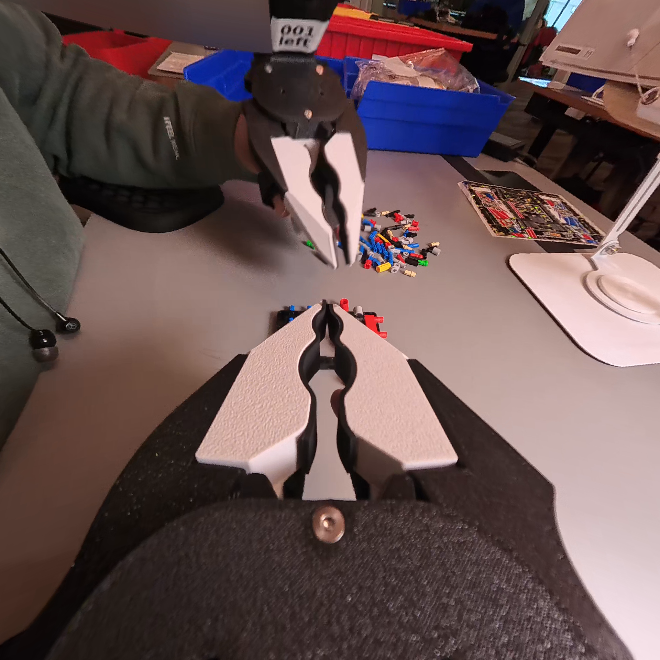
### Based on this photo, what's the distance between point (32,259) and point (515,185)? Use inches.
Around 26.5 inches.

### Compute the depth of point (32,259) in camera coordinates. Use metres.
Around 0.198 metres.

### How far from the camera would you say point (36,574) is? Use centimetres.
Around 13.1 centimetres.

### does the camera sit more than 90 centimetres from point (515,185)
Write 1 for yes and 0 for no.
0

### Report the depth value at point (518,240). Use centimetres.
Around 38.5 centimetres.

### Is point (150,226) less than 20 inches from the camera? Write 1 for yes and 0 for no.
1

